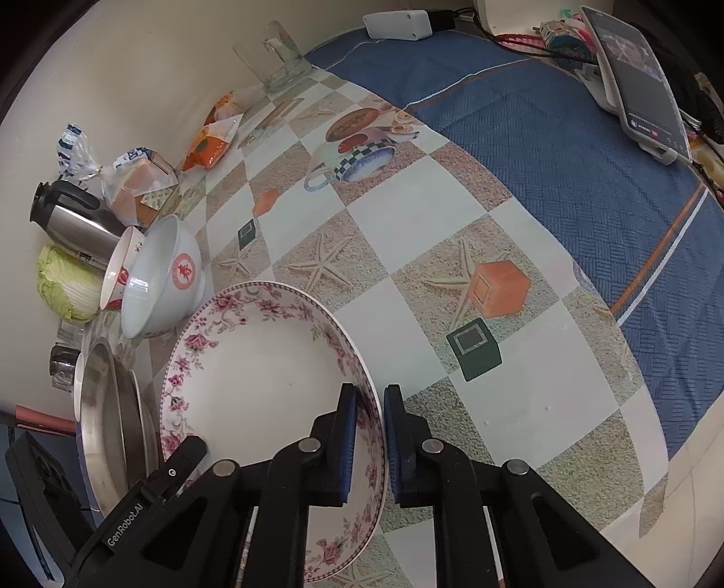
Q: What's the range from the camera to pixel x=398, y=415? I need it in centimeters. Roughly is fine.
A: Somewhere near 9cm.
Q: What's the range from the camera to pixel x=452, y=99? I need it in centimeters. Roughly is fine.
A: Somewhere near 17cm.
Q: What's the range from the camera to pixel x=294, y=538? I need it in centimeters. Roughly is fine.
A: Somewhere near 4cm.
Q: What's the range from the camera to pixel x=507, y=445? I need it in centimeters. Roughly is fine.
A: Somewhere near 10cm.
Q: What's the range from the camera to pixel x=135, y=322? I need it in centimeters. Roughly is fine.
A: Somewhere near 19cm.
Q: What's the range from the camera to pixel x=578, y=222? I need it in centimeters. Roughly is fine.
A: Somewhere near 11cm.
